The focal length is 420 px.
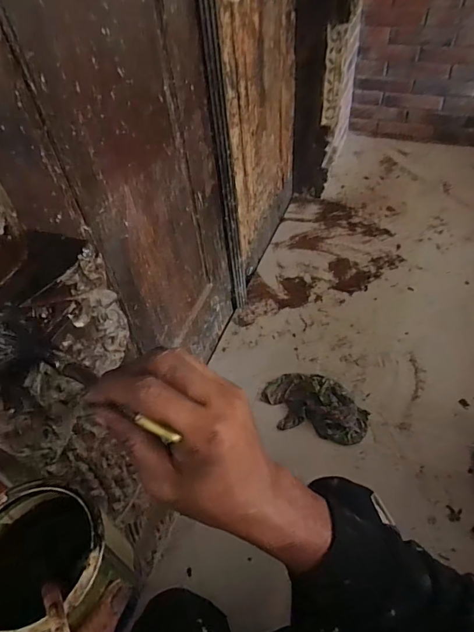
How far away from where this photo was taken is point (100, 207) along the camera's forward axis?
0.619 meters

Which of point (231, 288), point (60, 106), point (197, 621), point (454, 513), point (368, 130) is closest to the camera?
point (60, 106)

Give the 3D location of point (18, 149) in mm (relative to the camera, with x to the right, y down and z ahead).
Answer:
(-245, -186, 473)

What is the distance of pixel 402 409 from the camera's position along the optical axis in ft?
3.318

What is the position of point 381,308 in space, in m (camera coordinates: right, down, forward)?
(0.416, -0.023, 1.215)

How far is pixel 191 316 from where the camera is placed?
1.001 m

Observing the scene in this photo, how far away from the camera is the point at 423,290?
1.233m

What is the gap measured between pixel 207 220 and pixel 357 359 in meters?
0.529

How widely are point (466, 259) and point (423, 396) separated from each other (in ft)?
1.772

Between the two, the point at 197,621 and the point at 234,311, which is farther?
the point at 234,311

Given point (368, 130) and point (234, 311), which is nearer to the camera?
point (234, 311)

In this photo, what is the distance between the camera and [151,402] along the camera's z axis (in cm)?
24.1

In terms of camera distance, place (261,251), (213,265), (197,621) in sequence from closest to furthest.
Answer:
1. (197,621)
2. (213,265)
3. (261,251)

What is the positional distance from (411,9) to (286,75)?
684 mm

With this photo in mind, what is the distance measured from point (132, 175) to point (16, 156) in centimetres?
21.9

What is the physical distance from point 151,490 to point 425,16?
1910 millimetres

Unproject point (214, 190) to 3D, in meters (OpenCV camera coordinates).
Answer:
(-0.051, -0.287, 0.967)

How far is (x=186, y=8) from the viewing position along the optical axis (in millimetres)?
710

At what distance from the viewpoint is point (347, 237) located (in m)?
1.460

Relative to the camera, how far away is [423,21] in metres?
1.558

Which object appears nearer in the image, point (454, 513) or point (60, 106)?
point (60, 106)

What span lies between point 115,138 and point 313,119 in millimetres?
988

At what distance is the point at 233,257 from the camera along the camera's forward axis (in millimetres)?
1139
